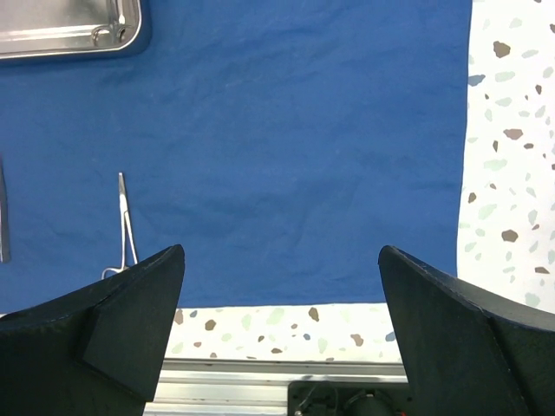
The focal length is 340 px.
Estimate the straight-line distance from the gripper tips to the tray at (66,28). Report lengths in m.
The gap between the jaw tips and the tray at (66,28) is about 0.369 meters.
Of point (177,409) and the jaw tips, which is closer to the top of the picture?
The jaw tips are nearer the top of the picture than point (177,409).
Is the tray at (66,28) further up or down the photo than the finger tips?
In the photo, the tray at (66,28) appears further up.
